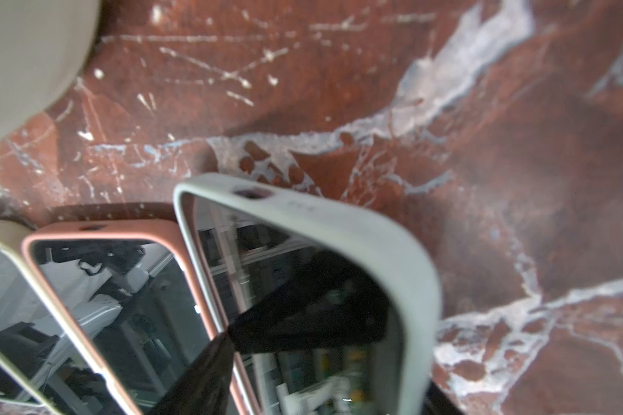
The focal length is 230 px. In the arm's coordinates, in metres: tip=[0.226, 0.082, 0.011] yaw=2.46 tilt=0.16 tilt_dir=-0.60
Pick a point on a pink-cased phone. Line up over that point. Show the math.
Pink-cased phone: pixel (159, 231)
Going straight down, the gripper lands at: (307, 326)
Error right in the picture ≈ -0.052 m
Error up in the picture ≈ 0.044 m
Picture right, in the arm's axes = (cos(yaw), sin(yaw)) = (cos(2.46), sin(2.46)) = (-0.777, 0.630)
Picture up, in the arm's axes = (-sin(yaw), cos(yaw)) = (-0.630, -0.777)
Move = error right × picture right + error up × picture up = -0.052 × (-0.777, 0.630) + 0.044 × (-0.630, -0.777) = (0.013, -0.067) m
New position = tip + move = (0.226, 0.082) + (0.013, -0.067) = (0.239, 0.015) m
Length of the move = √(0.013² + (-0.067)²) = 0.068 m
Lined up before moving (within 0.02 m)? 0.068 ≥ 0.02, so no
